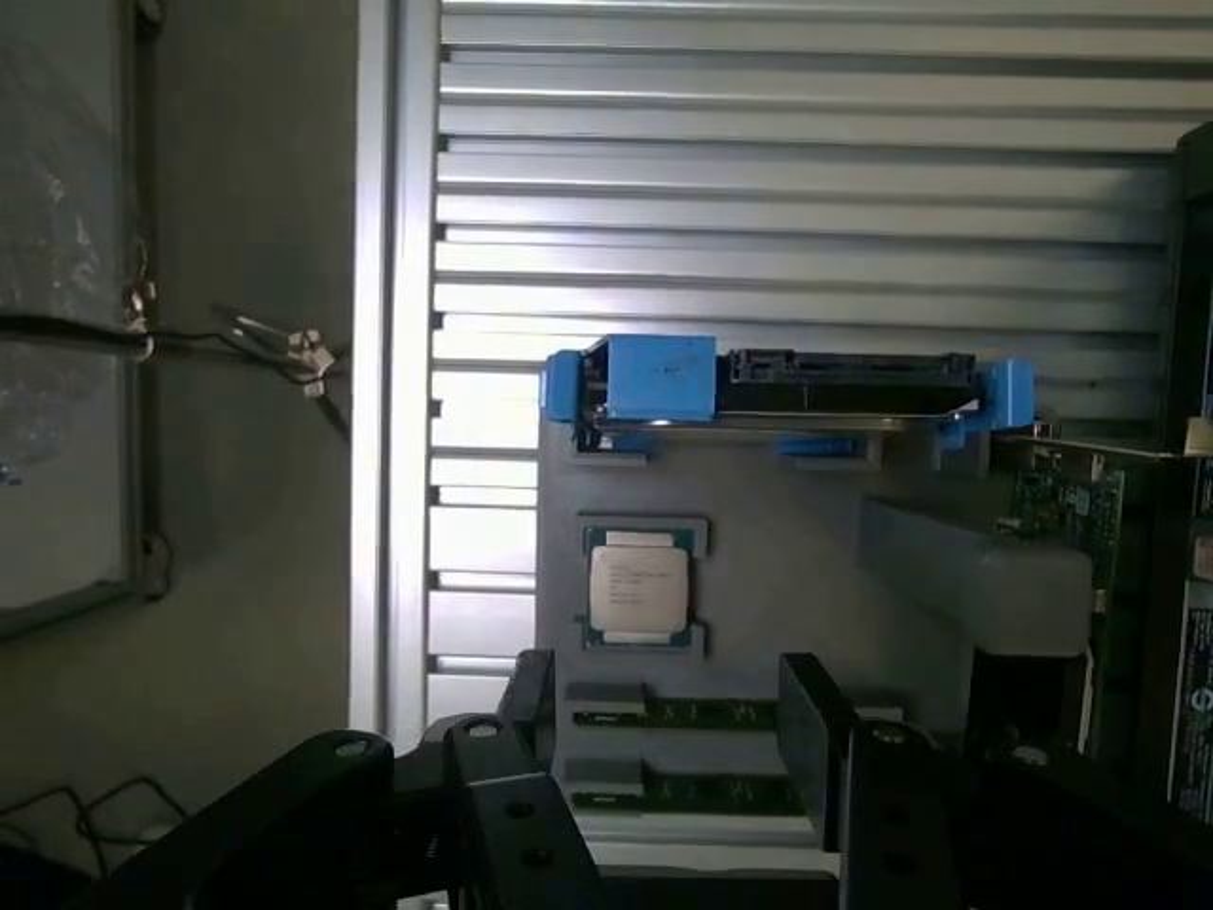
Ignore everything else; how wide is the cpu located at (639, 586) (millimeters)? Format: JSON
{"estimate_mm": 42}

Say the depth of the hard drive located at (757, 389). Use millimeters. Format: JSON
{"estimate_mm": 184}

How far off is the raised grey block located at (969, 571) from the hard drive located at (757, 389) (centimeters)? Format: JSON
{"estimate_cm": 8.3}

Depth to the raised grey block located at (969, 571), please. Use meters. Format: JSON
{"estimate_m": 0.207}

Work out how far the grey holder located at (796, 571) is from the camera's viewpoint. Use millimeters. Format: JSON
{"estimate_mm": 334}

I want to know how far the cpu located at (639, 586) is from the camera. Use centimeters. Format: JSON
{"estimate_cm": 32.2}

